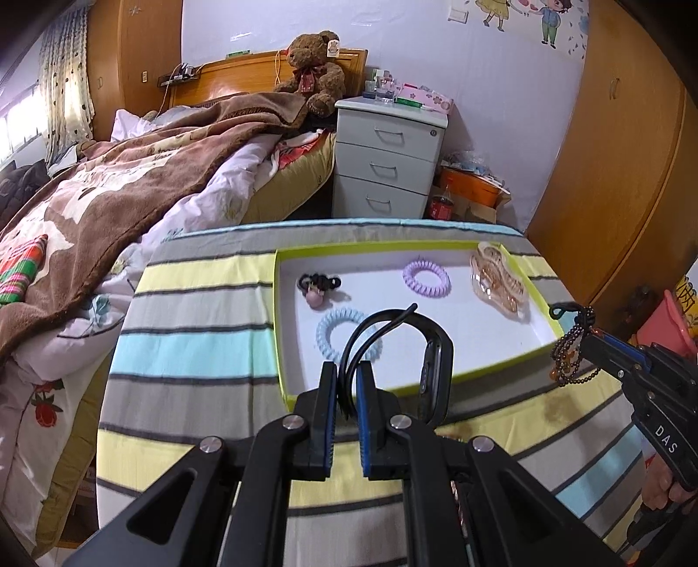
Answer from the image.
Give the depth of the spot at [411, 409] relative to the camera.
19.2 cm or so.
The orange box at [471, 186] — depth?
Estimated at 103.5 cm.
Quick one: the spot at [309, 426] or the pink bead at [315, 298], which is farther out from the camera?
The pink bead at [315, 298] is further away.
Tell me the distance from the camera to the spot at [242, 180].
Approximately 55.6 cm.
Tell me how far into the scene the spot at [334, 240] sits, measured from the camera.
It's 32.0 cm away.
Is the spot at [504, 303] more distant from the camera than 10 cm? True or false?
true
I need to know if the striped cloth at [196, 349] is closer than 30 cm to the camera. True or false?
true
